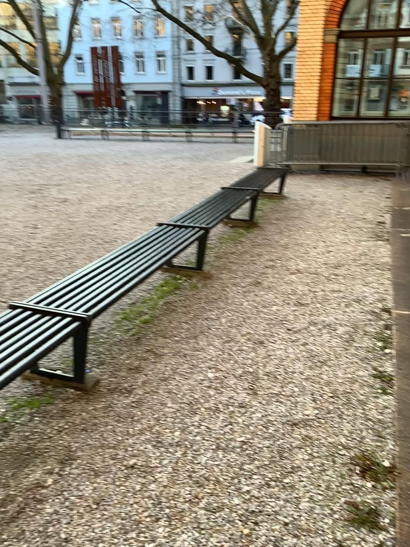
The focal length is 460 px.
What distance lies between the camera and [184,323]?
11.5 ft

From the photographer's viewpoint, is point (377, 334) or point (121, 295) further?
point (121, 295)

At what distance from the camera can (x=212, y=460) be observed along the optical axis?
2.17 m

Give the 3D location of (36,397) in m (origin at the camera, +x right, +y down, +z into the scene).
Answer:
(-0.97, 0.71, 2.65)

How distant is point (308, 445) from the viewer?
2278 millimetres

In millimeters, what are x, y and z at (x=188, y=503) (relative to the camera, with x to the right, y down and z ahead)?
(-68, 961, 1934)

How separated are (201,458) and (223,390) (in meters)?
0.56

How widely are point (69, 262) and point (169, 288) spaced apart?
1206mm

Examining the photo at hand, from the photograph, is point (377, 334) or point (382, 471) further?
point (377, 334)

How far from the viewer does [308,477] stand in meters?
2.08

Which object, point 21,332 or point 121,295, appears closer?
point 21,332

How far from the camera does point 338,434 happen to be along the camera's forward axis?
2.35 m

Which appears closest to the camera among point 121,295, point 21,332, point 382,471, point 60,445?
point 382,471

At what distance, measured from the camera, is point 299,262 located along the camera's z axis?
479 centimetres

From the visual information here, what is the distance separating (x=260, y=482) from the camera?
80.6 inches

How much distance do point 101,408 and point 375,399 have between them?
1.54m

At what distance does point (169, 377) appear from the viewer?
2830mm

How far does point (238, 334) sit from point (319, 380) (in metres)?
0.72

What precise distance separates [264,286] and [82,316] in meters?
1.97

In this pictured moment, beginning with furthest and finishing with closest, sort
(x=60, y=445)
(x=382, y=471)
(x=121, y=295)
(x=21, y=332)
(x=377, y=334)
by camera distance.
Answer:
(x=121, y=295) > (x=377, y=334) > (x=21, y=332) > (x=60, y=445) > (x=382, y=471)

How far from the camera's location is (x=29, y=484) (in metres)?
2.05

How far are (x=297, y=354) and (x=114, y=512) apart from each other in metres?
1.60

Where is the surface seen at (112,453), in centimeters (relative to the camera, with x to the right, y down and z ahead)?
(-44, 86, 221)
